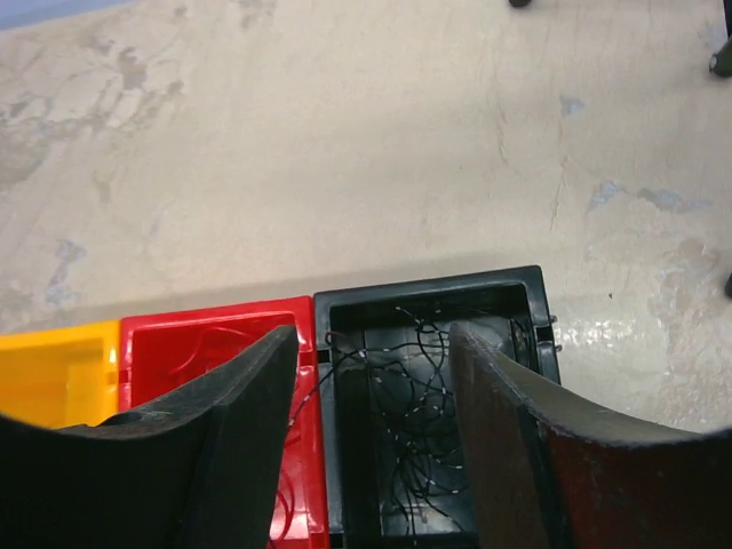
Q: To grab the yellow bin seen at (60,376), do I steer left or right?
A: Left
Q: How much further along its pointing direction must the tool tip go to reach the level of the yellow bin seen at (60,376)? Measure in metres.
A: About 0.084 metres
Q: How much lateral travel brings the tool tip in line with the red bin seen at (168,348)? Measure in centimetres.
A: Left: 12.3 centimetres
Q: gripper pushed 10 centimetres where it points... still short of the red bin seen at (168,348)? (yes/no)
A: No
